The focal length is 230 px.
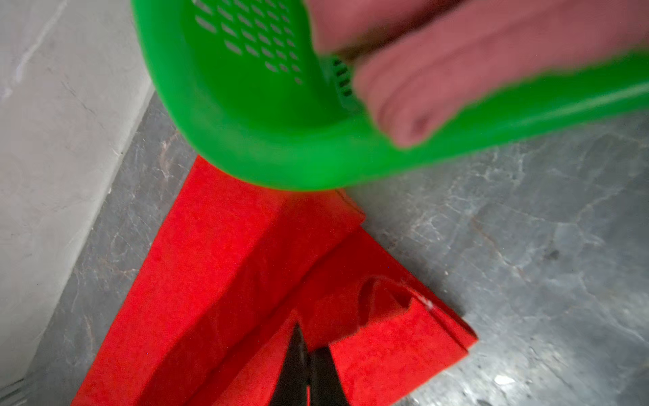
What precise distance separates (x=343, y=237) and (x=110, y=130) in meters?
0.253

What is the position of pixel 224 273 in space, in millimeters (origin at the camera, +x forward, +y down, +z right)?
(198, 57, -76)

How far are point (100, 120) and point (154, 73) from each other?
0.700 ft

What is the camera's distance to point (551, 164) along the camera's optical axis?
114mm

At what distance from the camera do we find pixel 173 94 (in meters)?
0.071

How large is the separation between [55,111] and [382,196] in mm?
272

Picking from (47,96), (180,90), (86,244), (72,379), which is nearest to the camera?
(180,90)

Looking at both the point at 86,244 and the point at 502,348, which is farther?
the point at 86,244

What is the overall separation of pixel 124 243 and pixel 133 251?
0.62 inches

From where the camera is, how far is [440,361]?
5.41 inches

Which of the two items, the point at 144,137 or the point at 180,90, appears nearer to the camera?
the point at 180,90

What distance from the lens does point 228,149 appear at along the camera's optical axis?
2.80 inches

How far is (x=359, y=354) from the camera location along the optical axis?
15.5 centimetres

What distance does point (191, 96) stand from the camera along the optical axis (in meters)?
0.071

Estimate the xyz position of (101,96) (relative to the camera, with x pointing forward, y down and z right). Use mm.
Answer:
(204, -90, -189)

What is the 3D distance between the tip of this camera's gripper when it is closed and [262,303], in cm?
9.9

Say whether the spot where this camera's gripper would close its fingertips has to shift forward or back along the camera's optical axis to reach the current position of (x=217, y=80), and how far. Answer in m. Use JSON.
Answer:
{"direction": "back", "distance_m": 0.018}

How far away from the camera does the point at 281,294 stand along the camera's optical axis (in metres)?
0.176

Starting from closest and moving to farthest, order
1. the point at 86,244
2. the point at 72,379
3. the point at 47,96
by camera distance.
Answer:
1. the point at 47,96
2. the point at 86,244
3. the point at 72,379

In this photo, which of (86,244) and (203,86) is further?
(86,244)

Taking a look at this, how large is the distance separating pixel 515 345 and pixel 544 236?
59 millimetres

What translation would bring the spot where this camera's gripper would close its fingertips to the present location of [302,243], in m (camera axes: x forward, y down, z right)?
(0.073, -0.022, -0.006)

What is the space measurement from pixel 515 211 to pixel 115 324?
40.1 centimetres

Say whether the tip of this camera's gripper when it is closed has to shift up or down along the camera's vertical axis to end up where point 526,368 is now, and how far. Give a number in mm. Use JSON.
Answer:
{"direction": "down", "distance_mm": 34}

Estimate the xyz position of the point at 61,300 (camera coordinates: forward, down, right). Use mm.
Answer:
(342, 138, -378)

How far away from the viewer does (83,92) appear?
0.194m

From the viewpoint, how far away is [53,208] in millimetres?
246
